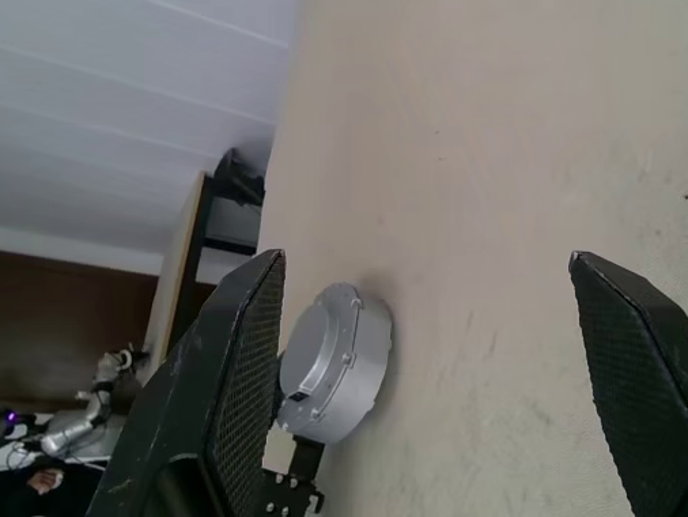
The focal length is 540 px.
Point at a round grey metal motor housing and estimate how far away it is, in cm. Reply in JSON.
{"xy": [335, 361], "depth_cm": 29.2}
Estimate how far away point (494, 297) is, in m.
0.230
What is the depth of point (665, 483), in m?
0.070
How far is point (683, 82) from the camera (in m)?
0.170
